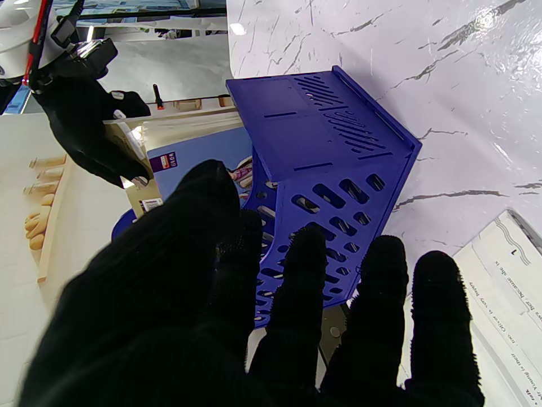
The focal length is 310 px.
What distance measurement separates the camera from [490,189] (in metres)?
0.193

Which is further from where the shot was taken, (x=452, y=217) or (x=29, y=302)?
(x=29, y=302)

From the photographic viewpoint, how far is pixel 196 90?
2.209 m

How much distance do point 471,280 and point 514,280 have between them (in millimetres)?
34

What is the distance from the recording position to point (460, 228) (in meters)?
0.223

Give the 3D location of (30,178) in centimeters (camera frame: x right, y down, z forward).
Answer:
(-67.5, -6.8, 89.5)

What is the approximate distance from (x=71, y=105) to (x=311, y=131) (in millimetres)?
244

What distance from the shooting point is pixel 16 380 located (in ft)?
1.681

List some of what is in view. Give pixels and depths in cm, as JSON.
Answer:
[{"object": "holder", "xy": [326, 141], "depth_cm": 25.6}]

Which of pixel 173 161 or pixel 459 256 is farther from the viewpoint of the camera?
pixel 173 161

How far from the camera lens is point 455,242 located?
229 millimetres

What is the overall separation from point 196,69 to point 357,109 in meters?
2.436

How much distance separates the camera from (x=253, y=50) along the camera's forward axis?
67.8 cm

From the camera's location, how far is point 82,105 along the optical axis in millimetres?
326

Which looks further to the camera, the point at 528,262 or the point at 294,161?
the point at 294,161

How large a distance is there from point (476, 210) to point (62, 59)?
373 millimetres

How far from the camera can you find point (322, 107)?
0.963ft

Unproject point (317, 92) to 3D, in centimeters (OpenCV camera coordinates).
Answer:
(4.8, -11.1, 31.3)
